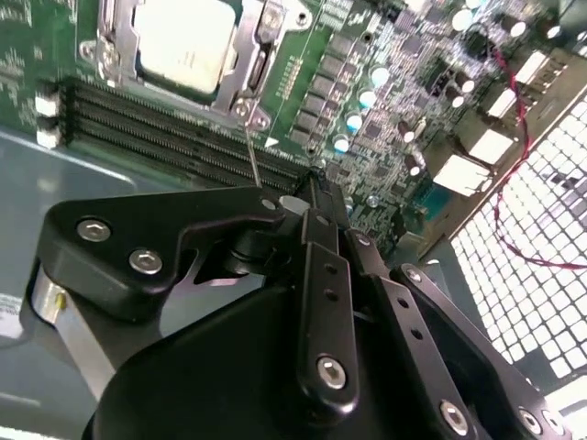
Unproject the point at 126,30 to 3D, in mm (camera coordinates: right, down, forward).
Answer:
(-79, -89, 171)

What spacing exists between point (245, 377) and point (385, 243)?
7.82 inches

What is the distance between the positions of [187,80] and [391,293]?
148mm

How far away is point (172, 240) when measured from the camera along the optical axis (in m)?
0.08

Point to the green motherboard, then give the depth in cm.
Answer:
(367, 54), 17.8 cm

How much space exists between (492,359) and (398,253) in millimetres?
152

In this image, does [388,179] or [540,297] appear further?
[388,179]

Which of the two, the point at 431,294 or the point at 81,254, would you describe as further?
the point at 431,294

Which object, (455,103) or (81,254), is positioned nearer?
(81,254)

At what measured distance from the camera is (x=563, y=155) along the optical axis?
14.8 cm

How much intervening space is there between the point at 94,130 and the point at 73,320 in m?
0.17

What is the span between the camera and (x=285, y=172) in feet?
0.72

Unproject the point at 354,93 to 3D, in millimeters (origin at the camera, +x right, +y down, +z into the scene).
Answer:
(33, -65, 191)

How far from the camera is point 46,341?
0.262 feet

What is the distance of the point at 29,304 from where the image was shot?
0.258 feet

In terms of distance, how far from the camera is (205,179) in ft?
0.75

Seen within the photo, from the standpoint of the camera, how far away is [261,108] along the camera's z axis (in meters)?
0.20

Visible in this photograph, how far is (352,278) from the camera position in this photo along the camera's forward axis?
0.11m
